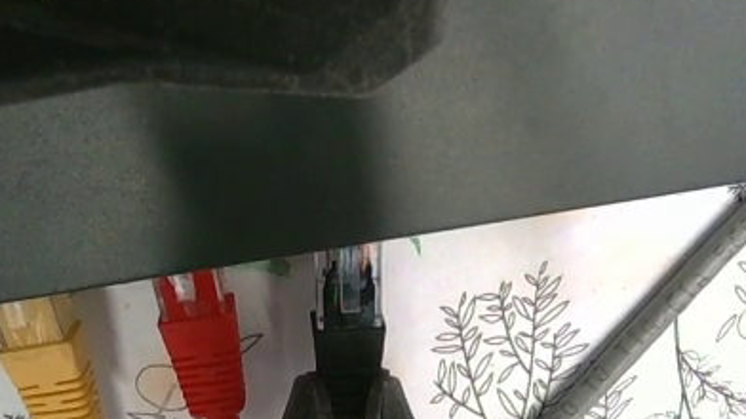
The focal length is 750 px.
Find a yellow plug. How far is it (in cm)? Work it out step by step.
Position in the image: (46, 359)
Edges: (30, 418), (98, 399)
Apparent size = √((98 − 30)² + (418 − 399)²) = 71 px
Real size ≈ 1.2 cm
Depth = focal length × real size / apparent size = 750 × 1.2 / 71 = 12.7 cm
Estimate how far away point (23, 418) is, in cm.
15.7
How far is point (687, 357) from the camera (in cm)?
16.7
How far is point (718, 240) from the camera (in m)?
0.154
